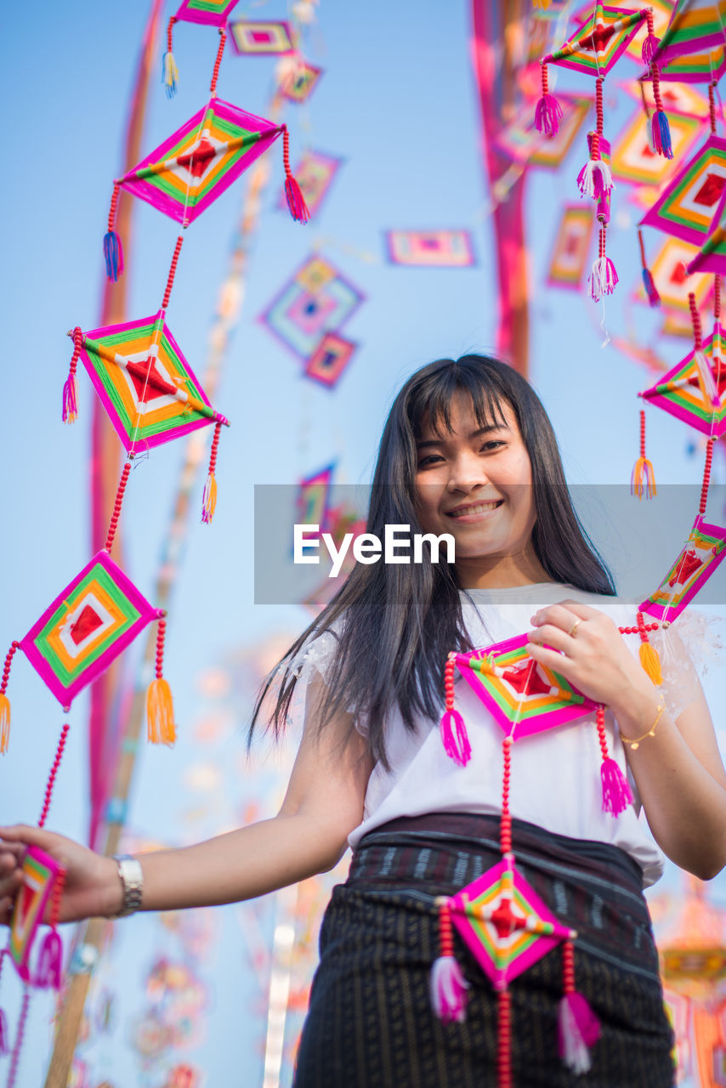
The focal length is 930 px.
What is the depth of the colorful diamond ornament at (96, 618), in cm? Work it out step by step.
Edge pixels: (131, 581), (39, 675)
Actual span ≈ 15.1 cm
Apparent span = √((131 − 39)² + (675 − 581)²) = 132 px
Depth = focal length × actual span ÷ apparent span = 930 × 15.1 ÷ 132 = 106.4 cm
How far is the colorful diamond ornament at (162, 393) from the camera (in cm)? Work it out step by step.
Edge pixels: (117, 324), (176, 439)
Actual span ≈ 16.3 cm
Apparent span = √((176 − 117)² + (439 − 324)²) = 129 px
Depth = focal length × actual span ÷ apparent span = 930 × 16.3 ÷ 129 = 117.5 cm
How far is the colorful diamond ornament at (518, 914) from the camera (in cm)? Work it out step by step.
Edge pixels: (476, 878), (537, 961)
Actual span ≈ 9.2 cm
Apparent span = √((537 − 476)² + (961 − 878)²) = 103 px
Depth = focal length × actual span ÷ apparent span = 930 × 9.2 ÷ 103 = 83.1 cm
